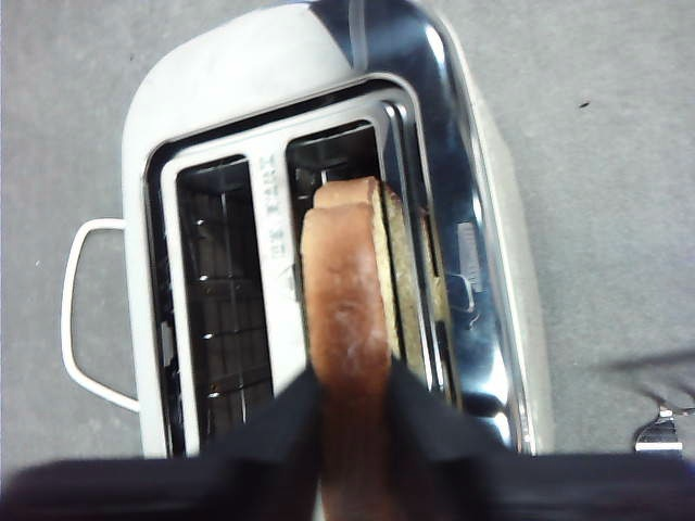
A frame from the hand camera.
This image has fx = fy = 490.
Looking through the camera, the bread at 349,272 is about 10.5 centimetres away.
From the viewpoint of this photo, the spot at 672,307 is 28.9 centimetres away.
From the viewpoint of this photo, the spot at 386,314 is 10.7 centimetres away.
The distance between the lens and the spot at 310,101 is 18.3 centimetres.
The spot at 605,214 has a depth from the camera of 30.4 centimetres.
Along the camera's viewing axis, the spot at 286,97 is 18.5 centimetres out.
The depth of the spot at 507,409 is 15.4 centimetres.
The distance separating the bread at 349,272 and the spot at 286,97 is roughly 10.6 centimetres.
